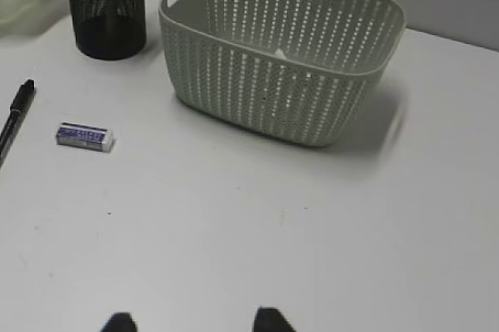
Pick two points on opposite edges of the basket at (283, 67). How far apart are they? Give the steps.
True span ≈ 19.0 cm
Opposite edges: (168, 72), (383, 72)
Span in pixels = 383 - 168 = 215 px
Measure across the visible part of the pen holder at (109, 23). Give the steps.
True span ≈ 7.4 cm
Opposite edges: (74, 28), (145, 28)
Span in pixels = 145 - 74 = 71 px
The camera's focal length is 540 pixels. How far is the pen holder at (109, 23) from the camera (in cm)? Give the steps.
Depth = focal length * true span / span in pixels = 540 * 7.4 / 71 = 56.3 cm
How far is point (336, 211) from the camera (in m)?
0.454
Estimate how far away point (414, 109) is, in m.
0.547
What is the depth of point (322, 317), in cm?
38.7
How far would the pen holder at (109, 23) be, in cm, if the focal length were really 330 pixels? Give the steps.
Depth = focal length * true span / span in pixels = 330 * 7.4 / 71 = 34.4 cm
